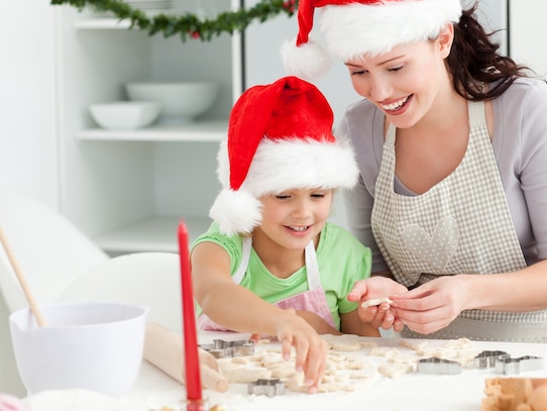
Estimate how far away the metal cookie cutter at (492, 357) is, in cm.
226.9
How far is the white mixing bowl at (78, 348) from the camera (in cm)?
199.5
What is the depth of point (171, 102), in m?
4.569
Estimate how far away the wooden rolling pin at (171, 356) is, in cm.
225.1
